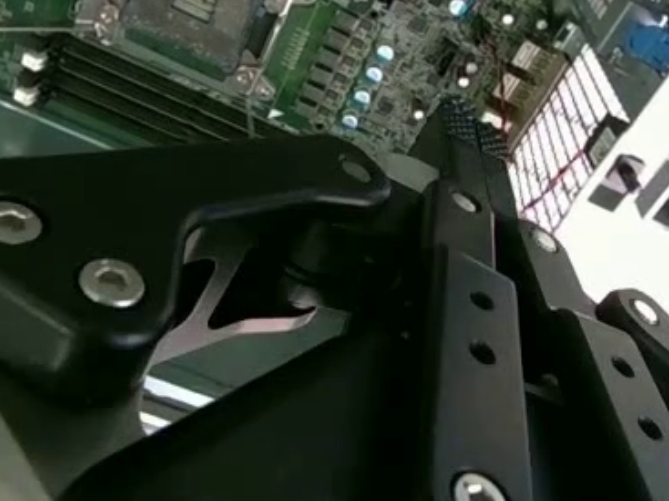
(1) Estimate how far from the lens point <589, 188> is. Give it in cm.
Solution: 21.3 centimetres
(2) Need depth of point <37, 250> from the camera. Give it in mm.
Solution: 76 millimetres
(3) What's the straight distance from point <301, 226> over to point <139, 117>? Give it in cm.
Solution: 30.1 centimetres
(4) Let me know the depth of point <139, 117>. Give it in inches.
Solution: 15.1 inches
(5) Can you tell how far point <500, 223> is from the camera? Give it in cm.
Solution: 12.4 centimetres
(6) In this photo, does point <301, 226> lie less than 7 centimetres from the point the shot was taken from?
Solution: no
